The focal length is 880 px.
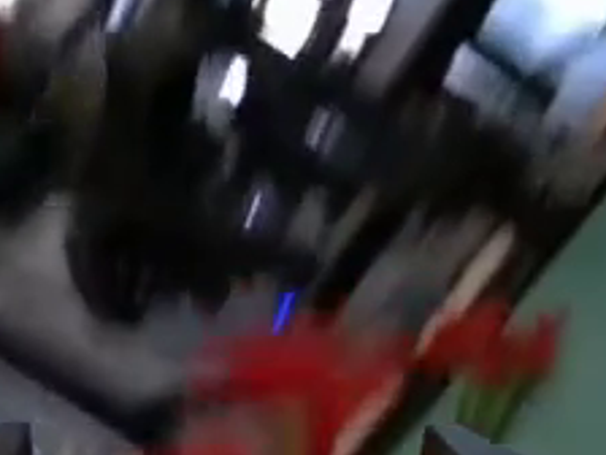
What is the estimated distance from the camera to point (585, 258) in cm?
72.6

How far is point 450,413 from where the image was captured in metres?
0.761

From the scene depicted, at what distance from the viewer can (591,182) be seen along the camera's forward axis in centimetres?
78.5

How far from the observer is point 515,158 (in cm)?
79.4

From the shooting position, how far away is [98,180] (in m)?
0.408

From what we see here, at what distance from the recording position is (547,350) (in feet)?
2.253

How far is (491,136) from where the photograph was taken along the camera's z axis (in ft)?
2.557

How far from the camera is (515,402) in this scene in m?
0.681

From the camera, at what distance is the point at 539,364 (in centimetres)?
68.4
